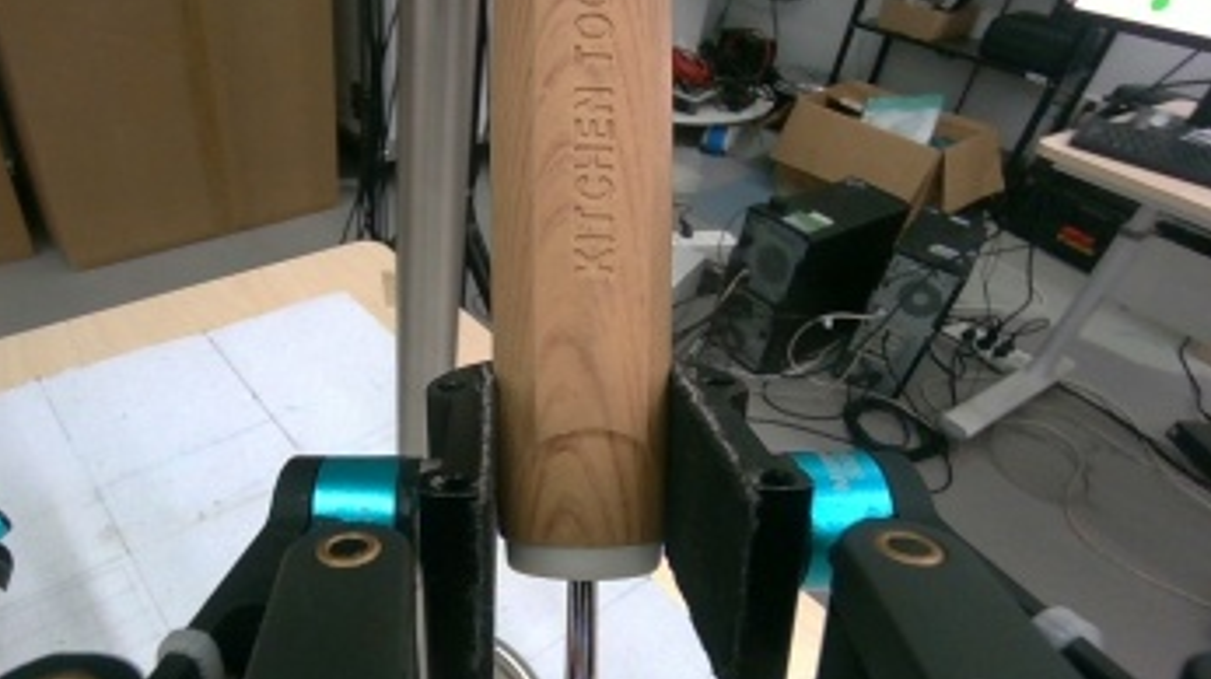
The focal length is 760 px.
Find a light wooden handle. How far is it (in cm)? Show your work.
Position in the image: (579, 57)
Edge pixels: (495, 280), (666, 280)
Span in the image = 666 - 495 = 171 px
Actual span ≈ 2.2 cm
Distance from the camera = focal length × actual span / span in the image = 760 × 2.2 / 171 = 9.8 cm
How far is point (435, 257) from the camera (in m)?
0.205
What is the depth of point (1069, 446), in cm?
171.2
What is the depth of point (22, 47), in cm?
150.4
